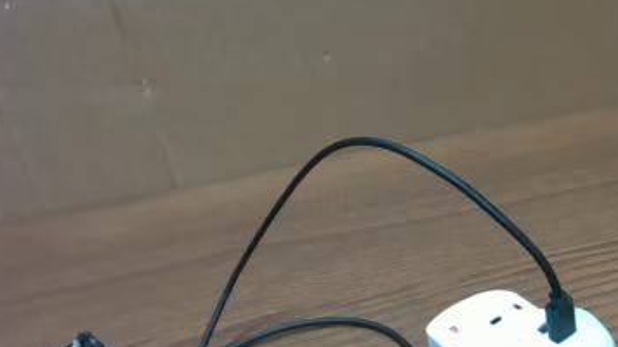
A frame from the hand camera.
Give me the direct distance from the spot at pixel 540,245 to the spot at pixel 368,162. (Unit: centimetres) 24.0 centimeters
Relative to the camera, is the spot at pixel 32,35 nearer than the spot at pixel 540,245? no
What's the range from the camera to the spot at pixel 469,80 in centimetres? 60.2 centimeters
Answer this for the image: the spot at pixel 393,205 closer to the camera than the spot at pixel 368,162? yes
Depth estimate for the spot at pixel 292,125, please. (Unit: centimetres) 63.2 centimeters
